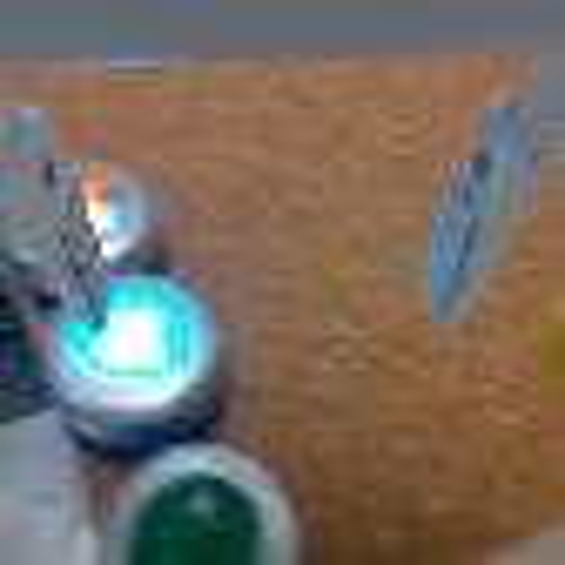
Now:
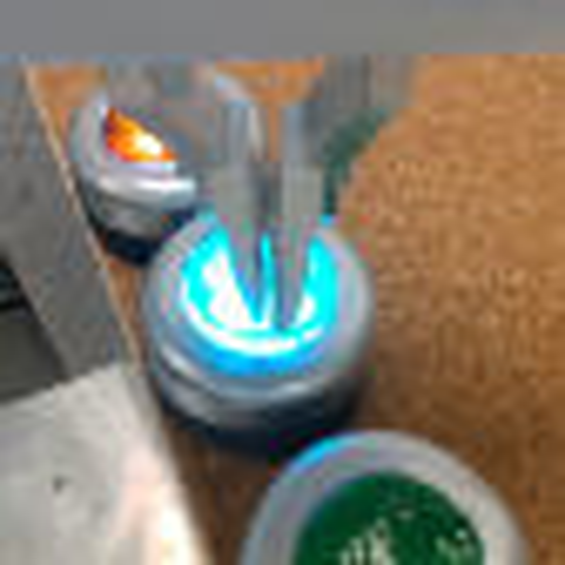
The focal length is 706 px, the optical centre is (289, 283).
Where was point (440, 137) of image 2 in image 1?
[308, 217]
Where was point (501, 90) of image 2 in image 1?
[362, 179]
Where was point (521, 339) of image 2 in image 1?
[341, 378]
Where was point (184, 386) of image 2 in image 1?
[68, 410]
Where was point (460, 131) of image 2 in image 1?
[325, 212]
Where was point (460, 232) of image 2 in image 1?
[311, 293]
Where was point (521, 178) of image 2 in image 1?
[365, 251]
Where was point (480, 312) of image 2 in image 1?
[315, 357]
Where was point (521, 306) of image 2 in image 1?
[346, 352]
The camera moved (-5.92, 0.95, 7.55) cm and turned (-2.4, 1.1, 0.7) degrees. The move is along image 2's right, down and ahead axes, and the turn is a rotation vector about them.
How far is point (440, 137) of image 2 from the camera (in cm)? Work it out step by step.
Same point in image 1: (308, 217)
Lens distortion: small
Without the rotation = (308, 217) rotated by (2.4, -1.1, -0.7) degrees = (294, 187)
Disparity in x = 294 - 440 = -146 px
Pixels from centre = 294 - 289 = 5 px
Depth = (focal length * move right - pixels from centre * move ahead) / disparity = (706 * (-5.92) - 5 * 7.55) / (-146) = (-4179.52 - 37.75) / (-146) = -4217.27 / (-146) = 28.9 cm
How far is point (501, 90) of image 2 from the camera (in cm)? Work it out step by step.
Same point in image 1: (362, 179)
Lens distortion: small
Without the rotation = (362, 179) rotated by (2.4, -1.1, -0.7) degrees = (347, 148)
Disparity in x = 347 - 501 = -154 px
Pixels from centre = 347 - 289 = 58 px
Depth = (focal length * move right - pixels from centre * move ahead) / disparity = (706 * (-5.92) - 58 * 7.55) / (-154) = (-4179.52 - 437.9) / (-154) = -4617.42 / (-154) = 30.0 cm
